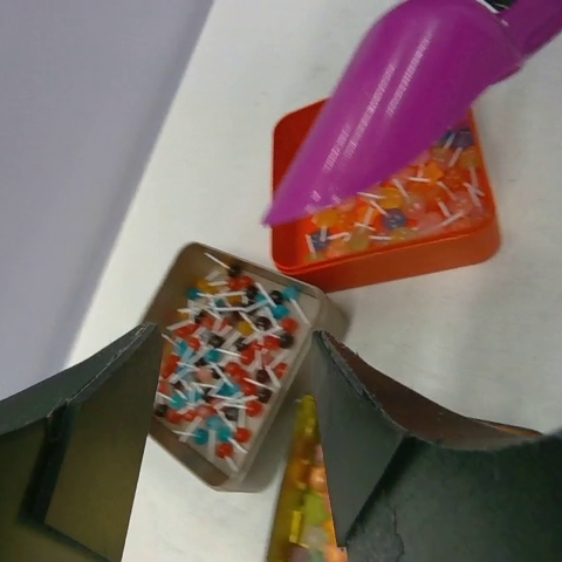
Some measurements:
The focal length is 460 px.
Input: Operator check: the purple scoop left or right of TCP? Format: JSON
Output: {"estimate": "right"}
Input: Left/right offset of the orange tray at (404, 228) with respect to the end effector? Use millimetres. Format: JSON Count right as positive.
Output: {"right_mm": 139}
